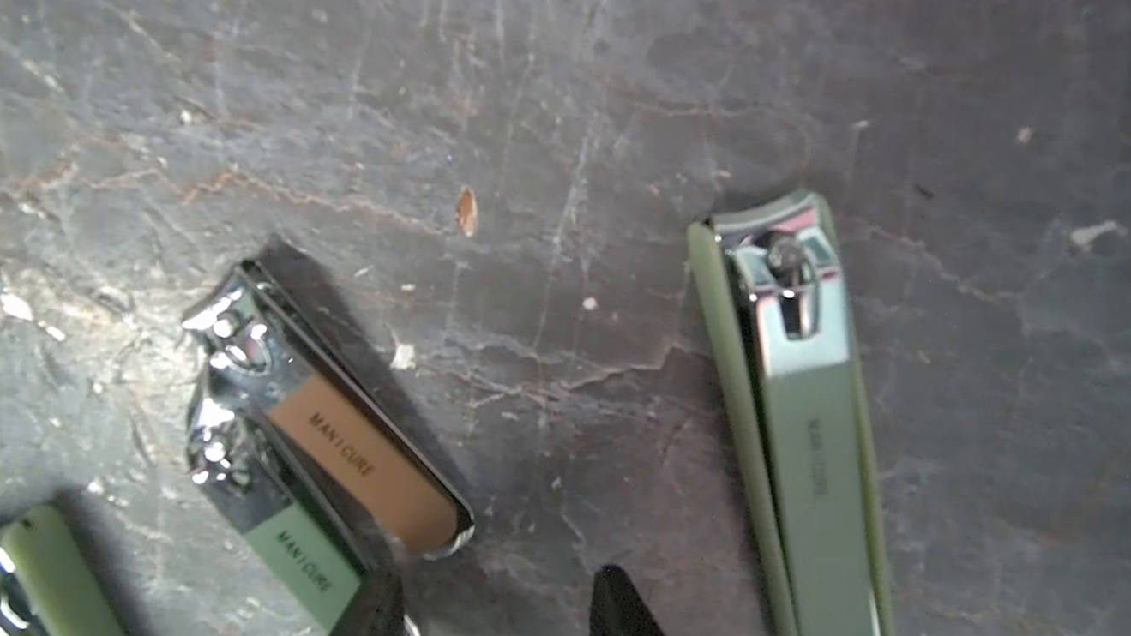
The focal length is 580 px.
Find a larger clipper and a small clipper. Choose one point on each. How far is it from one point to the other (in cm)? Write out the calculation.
Larger clipper: pixel (286, 383), depth ≈ 8.8 cm
Small clipper: pixel (24, 633), depth ≈ 9.2 cm
Offset across the image ≈ 5.8 cm
Depth offset = 9.2 - 8.8 = 0.4 cm
Straight-line distance = √(offset across the image² + depth offset²) = √(5.8² + 0.4²) = 5.8 cm
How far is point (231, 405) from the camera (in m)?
0.090
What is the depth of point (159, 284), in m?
0.095
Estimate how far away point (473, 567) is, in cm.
10.4
